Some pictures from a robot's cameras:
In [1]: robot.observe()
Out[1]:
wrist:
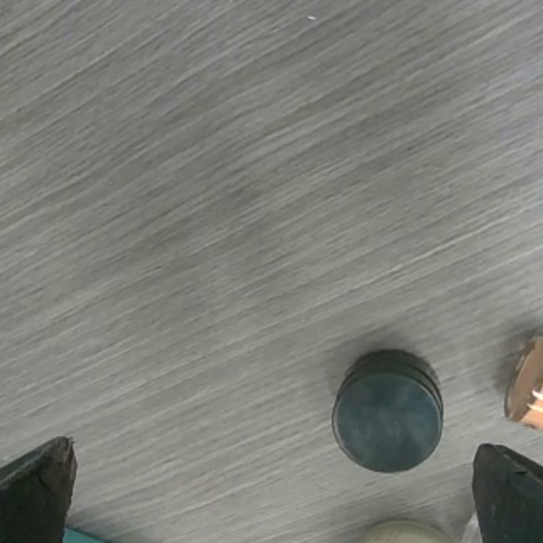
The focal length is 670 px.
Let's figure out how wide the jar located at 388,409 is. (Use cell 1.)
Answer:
0.044 m
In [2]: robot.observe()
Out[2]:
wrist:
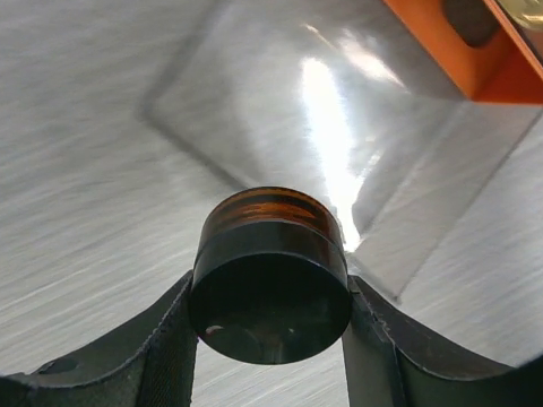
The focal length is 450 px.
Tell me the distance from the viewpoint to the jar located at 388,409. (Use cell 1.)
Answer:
0.269 m
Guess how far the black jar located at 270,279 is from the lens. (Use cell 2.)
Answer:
0.123 m
